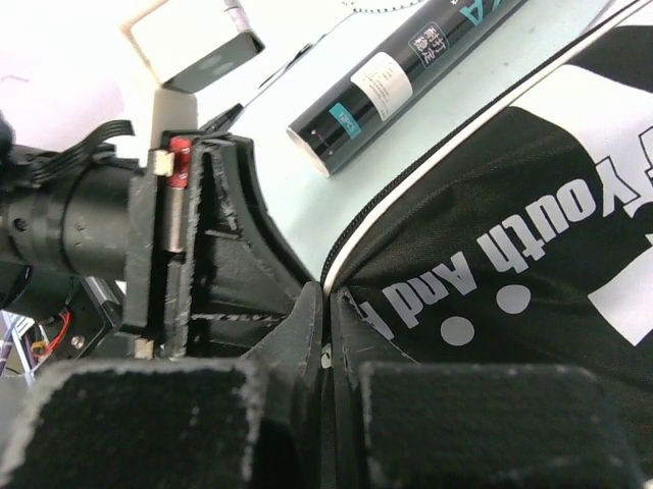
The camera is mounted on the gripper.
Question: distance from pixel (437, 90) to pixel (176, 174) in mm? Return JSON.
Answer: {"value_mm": 358}

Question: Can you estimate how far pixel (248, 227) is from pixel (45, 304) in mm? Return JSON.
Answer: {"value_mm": 418}

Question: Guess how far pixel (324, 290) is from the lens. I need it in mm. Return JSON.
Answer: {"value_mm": 133}

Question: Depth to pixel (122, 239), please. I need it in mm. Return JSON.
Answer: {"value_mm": 171}

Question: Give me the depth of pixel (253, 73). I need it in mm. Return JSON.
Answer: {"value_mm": 577}

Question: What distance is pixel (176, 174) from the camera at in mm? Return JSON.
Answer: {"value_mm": 159}

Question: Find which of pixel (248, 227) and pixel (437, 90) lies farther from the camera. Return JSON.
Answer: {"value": "pixel (437, 90)"}

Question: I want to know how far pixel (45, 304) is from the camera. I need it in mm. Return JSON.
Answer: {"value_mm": 454}

